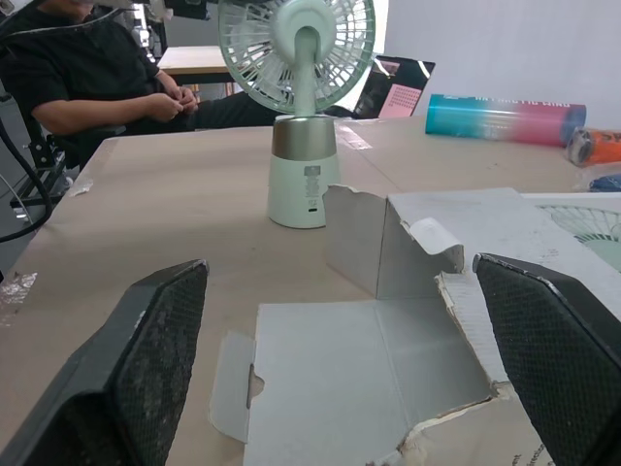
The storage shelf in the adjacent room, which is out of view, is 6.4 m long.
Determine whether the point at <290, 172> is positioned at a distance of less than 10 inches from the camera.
no

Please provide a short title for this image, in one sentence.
An opened box lies on a brown tabletop between two dark gripper fingers.

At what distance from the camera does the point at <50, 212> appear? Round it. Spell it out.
sixteen inches

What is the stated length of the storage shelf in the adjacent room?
The stated length of the storage shelf is 6.4 m.

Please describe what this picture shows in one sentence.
A gripper's two dark, textured fingers frame an open, torn cardboard box on a brown table, with a pale green fan, a blue and pink cylinder and a seated person in black clothing beyond it.

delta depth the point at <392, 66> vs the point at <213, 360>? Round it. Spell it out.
thirty-one inches

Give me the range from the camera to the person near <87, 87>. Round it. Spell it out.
forty-three inches

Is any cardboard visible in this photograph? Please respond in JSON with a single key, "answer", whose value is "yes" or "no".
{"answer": "yes"}

